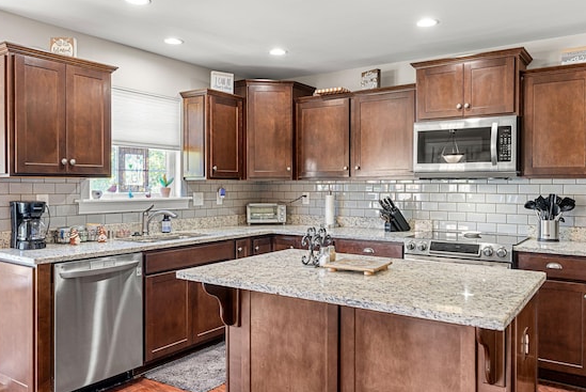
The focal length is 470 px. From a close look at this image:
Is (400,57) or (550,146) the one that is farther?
(400,57)

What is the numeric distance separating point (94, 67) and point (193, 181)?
1.46m

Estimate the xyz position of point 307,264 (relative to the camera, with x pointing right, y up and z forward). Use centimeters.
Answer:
(8, -35, 241)

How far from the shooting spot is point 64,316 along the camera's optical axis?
2.86 m

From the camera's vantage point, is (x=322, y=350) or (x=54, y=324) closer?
(x=322, y=350)

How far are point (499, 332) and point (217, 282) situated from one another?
1.16m

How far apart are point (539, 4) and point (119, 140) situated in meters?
3.22

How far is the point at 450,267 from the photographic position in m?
2.41

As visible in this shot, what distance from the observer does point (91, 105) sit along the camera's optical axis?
3338 mm

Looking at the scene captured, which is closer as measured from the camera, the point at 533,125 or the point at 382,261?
the point at 382,261

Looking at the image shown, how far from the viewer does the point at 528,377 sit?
2036 mm

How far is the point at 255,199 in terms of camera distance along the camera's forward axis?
212 inches

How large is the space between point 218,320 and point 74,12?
257 centimetres

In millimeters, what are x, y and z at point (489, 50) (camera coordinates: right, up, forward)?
(1668, 1233, 4019)

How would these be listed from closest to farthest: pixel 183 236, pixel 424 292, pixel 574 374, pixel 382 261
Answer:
pixel 424 292, pixel 382 261, pixel 574 374, pixel 183 236

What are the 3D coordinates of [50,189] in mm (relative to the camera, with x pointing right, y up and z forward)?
(-1747, 46, 3418)

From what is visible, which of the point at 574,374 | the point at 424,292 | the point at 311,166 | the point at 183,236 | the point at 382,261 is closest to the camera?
the point at 424,292

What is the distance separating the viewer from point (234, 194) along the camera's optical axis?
508 centimetres

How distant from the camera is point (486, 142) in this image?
3685 millimetres

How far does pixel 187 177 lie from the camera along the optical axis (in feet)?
14.5

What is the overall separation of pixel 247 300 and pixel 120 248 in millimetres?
1284

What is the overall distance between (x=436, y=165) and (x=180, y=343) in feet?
8.14

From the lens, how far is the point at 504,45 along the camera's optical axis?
3.99 metres
